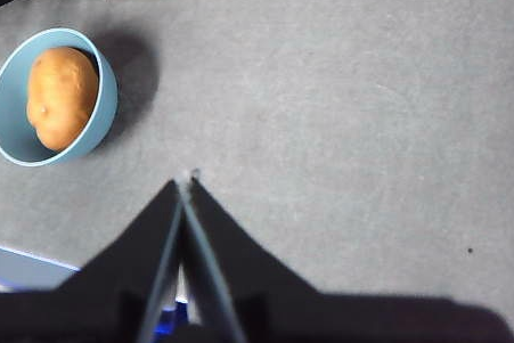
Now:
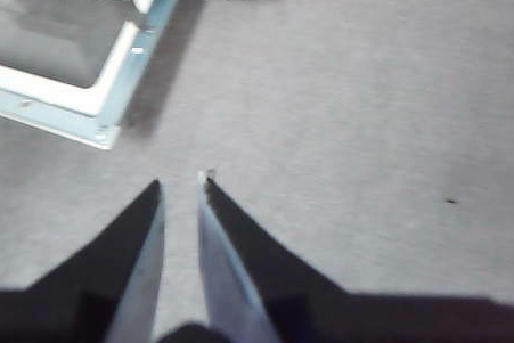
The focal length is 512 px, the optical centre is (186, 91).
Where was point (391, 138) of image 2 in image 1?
out of view
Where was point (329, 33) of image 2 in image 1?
out of view
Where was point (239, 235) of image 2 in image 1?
on the gripper
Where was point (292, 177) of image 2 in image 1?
out of view
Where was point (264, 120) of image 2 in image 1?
out of view
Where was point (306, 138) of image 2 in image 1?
out of view
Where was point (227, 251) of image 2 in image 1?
on the gripper
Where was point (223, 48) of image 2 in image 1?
out of view
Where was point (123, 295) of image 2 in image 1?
on the gripper
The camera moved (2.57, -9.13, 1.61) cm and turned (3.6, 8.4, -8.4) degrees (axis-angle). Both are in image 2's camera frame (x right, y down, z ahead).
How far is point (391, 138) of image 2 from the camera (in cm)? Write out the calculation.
Match in image 1: out of view, so can't triangulate
Depth by eye ≈ 37.9 cm
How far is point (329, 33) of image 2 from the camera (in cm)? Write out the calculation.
Match in image 1: out of view, so can't triangulate
Depth by eye ≈ 42.6 cm
